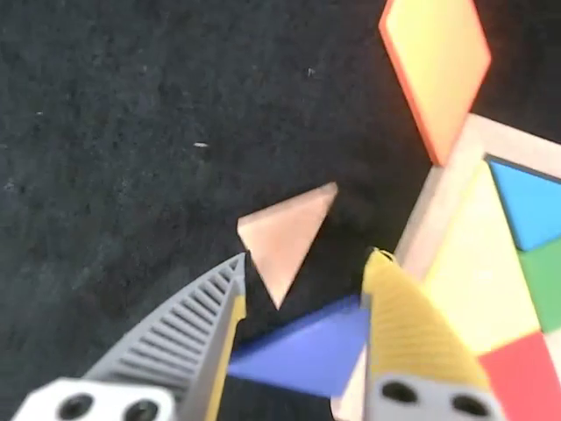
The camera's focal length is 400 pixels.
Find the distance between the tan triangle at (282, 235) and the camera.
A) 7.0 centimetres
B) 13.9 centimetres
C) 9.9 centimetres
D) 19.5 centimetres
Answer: B
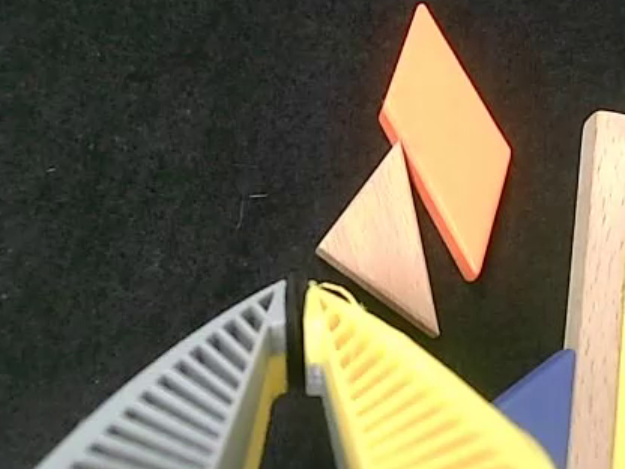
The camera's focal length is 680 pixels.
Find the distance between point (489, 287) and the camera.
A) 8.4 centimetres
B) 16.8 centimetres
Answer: B
